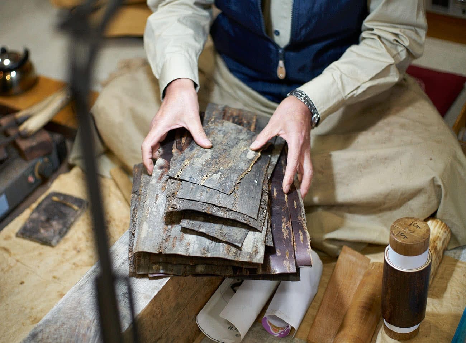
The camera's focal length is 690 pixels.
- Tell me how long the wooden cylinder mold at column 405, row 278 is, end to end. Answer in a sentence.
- That's around 7.2 inches.
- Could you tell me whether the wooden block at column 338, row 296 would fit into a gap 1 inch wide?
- No
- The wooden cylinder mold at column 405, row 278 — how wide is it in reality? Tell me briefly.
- 2.7 inches wide.
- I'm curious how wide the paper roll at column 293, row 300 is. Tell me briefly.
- Maybe 2.4 inches.
